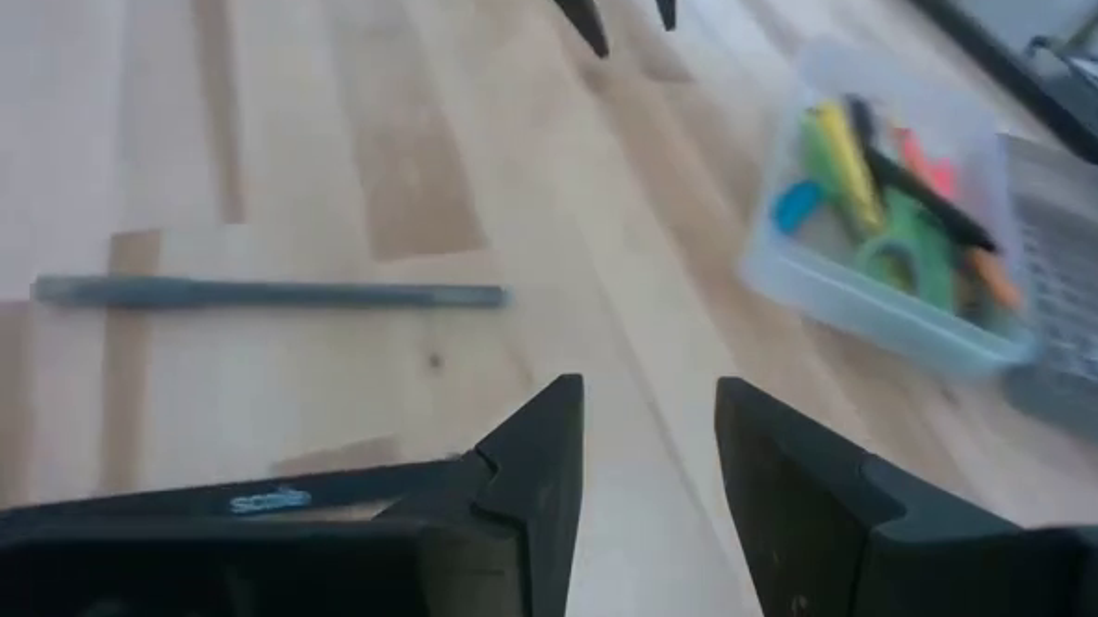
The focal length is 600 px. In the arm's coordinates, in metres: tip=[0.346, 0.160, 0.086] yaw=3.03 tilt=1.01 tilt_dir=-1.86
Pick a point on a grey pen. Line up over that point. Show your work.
Grey pen: pixel (60, 289)
Spot straight below the gripper: (538, 539)
Offset right in the picture ≈ -0.165 m
Offset up in the picture ≈ 0.067 m
Picture right, in the arm's axes = (cos(yaw), sin(yaw)) = (cos(3.03), sin(3.03)) = (-0.994, 0.111)
Picture up, in the arm's axes = (-sin(yaw), cos(yaw)) = (-0.111, -0.994)
Move = offset right * picture right + offset up * picture up = -0.165 * (-0.994, 0.111) + 0.067 * (-0.111, -0.994) = (0.157, -0.085) m
Target = tip + move = (0.346, 0.160) + (0.157, -0.085) = (0.503, 0.075) m
Distance to move = sqrt(0.157^2 + (-0.085)^2) = 0.179 m
Lined up already (within 0.02 m)? 0.179 >= 0.02, so no
